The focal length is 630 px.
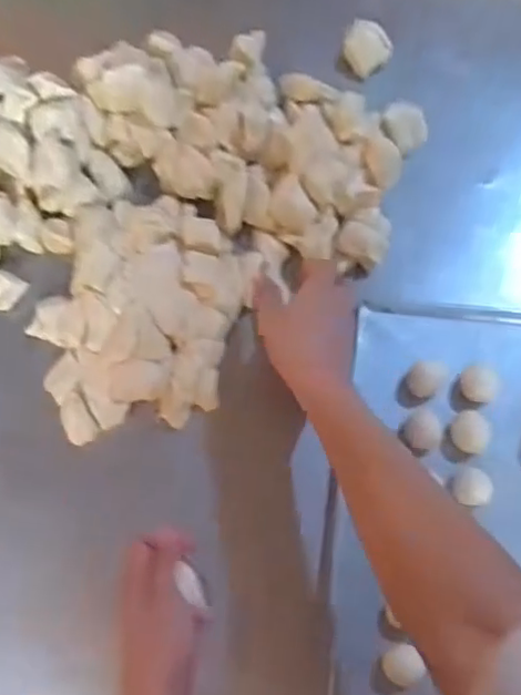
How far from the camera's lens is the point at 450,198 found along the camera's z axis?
79.1 centimetres

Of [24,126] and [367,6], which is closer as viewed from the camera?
[24,126]

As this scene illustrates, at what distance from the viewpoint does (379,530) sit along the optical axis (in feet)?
1.373

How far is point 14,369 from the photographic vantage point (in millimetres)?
806

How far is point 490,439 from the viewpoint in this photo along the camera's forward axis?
58.7cm

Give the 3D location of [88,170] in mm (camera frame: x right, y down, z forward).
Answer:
(-169, -159, 685)

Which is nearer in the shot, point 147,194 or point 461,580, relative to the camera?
point 461,580

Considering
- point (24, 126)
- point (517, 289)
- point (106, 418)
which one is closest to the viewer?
point (106, 418)

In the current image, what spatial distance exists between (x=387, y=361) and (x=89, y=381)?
0.932 feet

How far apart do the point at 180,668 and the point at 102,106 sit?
0.532 m

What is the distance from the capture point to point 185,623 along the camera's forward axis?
1.417ft

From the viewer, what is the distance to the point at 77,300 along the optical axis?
63.6cm

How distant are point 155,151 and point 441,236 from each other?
13.46 inches

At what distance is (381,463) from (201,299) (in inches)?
10.63

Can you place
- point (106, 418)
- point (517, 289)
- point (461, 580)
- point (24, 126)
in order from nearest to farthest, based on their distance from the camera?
point (461, 580) < point (106, 418) < point (24, 126) < point (517, 289)

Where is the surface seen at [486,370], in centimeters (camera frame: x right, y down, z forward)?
(21.1, 2.9, 60.0)

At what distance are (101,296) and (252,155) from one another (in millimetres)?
202

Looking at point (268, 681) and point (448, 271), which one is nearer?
point (268, 681)

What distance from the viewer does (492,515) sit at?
0.570 m

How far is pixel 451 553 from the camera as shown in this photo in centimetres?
39.0

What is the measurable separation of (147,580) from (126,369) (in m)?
0.229

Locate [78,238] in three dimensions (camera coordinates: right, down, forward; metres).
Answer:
(-0.177, -0.093, 0.660)

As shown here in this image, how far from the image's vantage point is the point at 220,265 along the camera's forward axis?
0.640 metres
